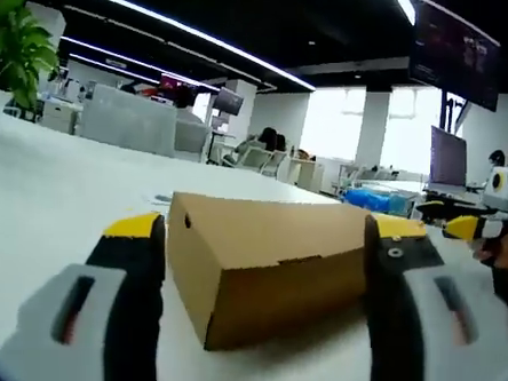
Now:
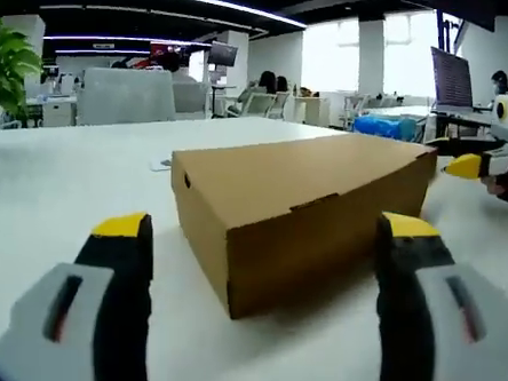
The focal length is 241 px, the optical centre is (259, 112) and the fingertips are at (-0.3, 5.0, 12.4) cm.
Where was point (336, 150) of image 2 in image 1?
[325, 217]
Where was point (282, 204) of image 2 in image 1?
[272, 257]
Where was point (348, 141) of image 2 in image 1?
[337, 210]
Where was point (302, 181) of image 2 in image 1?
[292, 239]
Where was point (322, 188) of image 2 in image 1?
[309, 249]
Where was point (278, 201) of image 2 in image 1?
[269, 254]
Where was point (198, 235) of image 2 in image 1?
[186, 271]
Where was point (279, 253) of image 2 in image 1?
[262, 298]
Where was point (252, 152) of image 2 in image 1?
[246, 207]
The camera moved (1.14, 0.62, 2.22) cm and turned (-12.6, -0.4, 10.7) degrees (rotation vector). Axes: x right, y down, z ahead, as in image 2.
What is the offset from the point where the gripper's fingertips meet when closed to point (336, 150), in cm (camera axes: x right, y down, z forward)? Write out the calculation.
Match in image 1: (325, 217)
Lens distortion: too large to triangulate
Estimated depth ≈ 26.5 cm
Right of the camera ≈ 8.8 cm
Down from the camera ≈ 4.3 cm
Offset = (right, down, depth) - fingertips = (8.8, 4.3, 26.5) - (-0.3, 5.0, 12.4) = (9.1, -0.7, 14.1) cm
Between the fingers? no
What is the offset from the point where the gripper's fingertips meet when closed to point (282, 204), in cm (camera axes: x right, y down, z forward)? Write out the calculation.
Match in image 1: (272, 257)
Lens distortion: too large to triangulate
Estimated depth ≈ 13.7 cm
Right of the camera ≈ 1.3 cm
Down from the camera ≈ 5.5 cm
Offset = (right, down, depth) - fingertips = (1.3, 5.5, 13.7) - (-0.3, 5.0, 12.4) = (1.6, 0.5, 1.3) cm
Between the fingers? maybe
